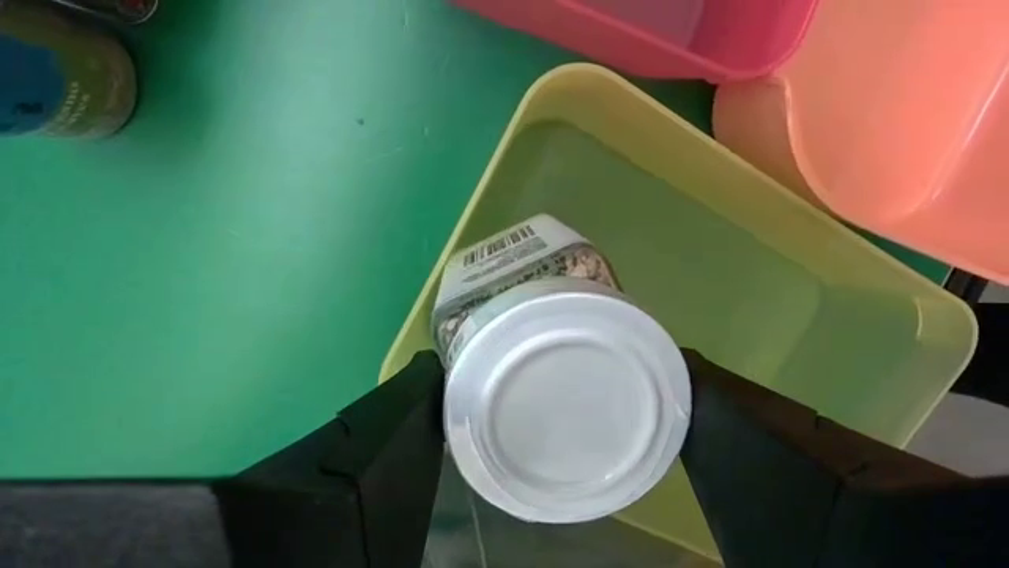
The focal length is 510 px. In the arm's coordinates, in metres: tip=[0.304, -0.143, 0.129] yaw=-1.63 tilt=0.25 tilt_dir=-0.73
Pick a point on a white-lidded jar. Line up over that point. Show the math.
White-lidded jar: pixel (565, 395)
Going straight down, the gripper lands at: (556, 378)
Error right in the picture ≈ -0.003 m
Error up in the picture ≈ 0.002 m
Picture right, in the arm's axes = (cos(yaw), sin(yaw)) = (cos(-1.63), sin(-1.63)) = (-0.059, -0.998)
Picture up, in the arm's axes = (-sin(yaw), cos(yaw)) = (0.998, -0.059)
Move = error right × picture right + error up × picture up = -0.003 × (-0.059, -0.998) + 0.002 × (0.998, -0.059) = (0.002, 0.003) m
Goal = tip + move = (0.304, -0.143) + (0.002, 0.003) = (0.306, -0.140) m
Distance to move = √(0.002² + 0.003²) = 0.004 m
Lined up to begin with (within 0.02 m)? 0.004 < 0.02, so yes
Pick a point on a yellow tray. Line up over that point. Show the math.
Yellow tray: pixel (741, 269)
Going straight down, the gripper lands at: (556, 378)
Error right in the picture ≈ 0.119 m
Error up in the picture ≈ 0.008 m
Picture right, in the arm's axes = (cos(yaw), sin(yaw)) = (cos(-1.63), sin(-1.63)) = (-0.059, -0.998)
Picture up, in the arm's axes = (-sin(yaw), cos(yaw)) = (0.998, -0.059)
Move = error right × picture right + error up × picture up = 0.119 × (-0.059, -0.998) + 0.008 × (0.998, -0.059) = (0.001, -0.119) m
Goal = tip + move = (0.304, -0.143) + (0.001, -0.119) = (0.305, -0.262) m
Distance to move = √(0.001² + (-0.119)²) = 0.119 m
Lined up to begin with (within 0.02 m)? 0.119 ≥ 0.02, so no
